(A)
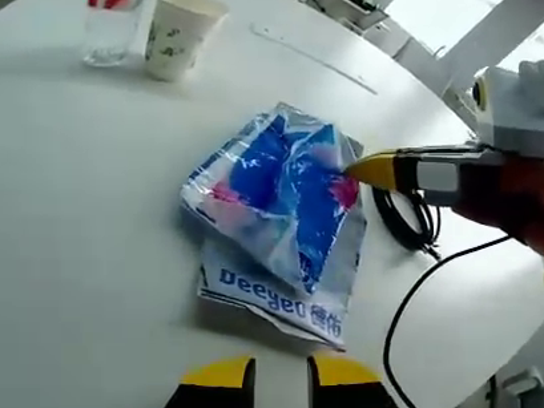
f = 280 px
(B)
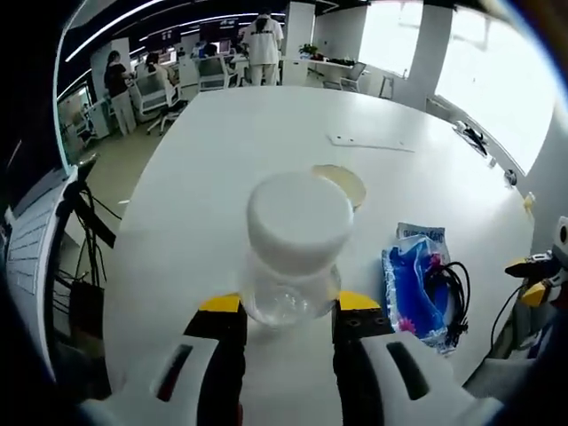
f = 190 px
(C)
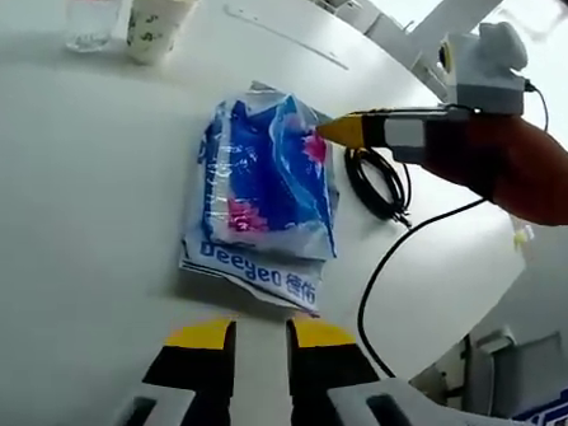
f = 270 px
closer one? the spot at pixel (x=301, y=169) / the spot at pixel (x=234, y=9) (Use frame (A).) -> spot at pixel (x=301, y=169)
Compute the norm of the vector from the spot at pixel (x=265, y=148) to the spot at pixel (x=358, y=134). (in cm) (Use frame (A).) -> 20.0
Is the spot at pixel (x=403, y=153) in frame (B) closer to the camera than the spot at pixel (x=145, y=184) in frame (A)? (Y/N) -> N
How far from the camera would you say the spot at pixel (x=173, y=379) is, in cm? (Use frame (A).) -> 11.8
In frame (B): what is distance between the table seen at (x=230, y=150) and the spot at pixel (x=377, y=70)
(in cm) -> 367.1
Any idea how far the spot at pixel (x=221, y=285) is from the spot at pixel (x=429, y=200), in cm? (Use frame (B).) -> 42.4
